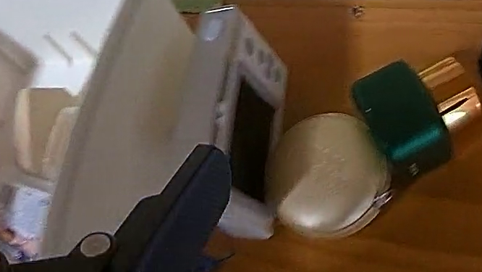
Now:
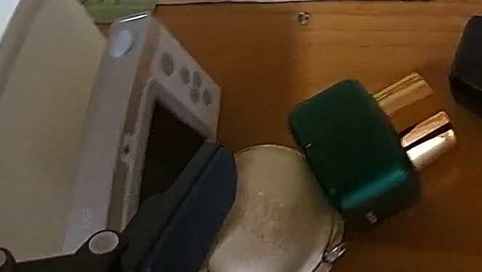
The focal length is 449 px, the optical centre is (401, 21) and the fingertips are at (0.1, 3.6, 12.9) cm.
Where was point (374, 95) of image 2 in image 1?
[419, 73]
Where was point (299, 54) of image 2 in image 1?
[353, 40]
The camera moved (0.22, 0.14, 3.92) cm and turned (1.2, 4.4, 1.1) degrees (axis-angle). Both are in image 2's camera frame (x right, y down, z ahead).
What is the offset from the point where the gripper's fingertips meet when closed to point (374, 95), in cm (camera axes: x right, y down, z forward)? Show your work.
In image 1: (419, 73)
Lens distortion: small
With the camera's turn undone = (419, 73) rotated by (-1.2, -4.4, -1.1) degrees = (386, 83)
Parallax in x = 386 - 374 = 12 px
Pixels from centre = 386 - 401 = -15 px
Depth = (focal length * move right - pixels from centre * move ahead) / parallax = (449 * 0.22 - (-15) * 3.92) / 12 = (98.78 - (-58.8)) / 12 = 157.58 / 12 = 13.1 cm
Right of the camera = (x - centre x) * depth / focal length = (374 - 401) * 13.1 / 449 = -0.8 cm
Down from the camera = (y - centre y) * depth / focal length = (95 - 21) * 13.1 / 449 = 2.2 cm
From the fingertips = (right, down, depth) - fingertips = (-0.8, 2.2, 13.1) - (0.1, 3.6, 12.9) = (-0.9, -1.4, 0.2) cm
Would closing now pinch that exact spot? maybe
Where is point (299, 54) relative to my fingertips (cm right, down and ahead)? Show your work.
In image 1: (353, 40)
Lens distortion: too large to triangulate
Depth: about 18.8 cm
Right of the camera = (x - centre x) * depth / focal length = (299 - 401) * 18.8 / 449 = -4.3 cm
Down from the camera = (y - centre y) * depth / focal length = (54 - 21) * 18.8 / 449 = 1.4 cm
From the fingertips = (right, down, depth) - fingertips = (-4.3, 1.4, 18.8) - (0.1, 3.6, 12.9) = (-4.4, -2.2, 5.9) cm
Would closing now pinch that exact spot? no
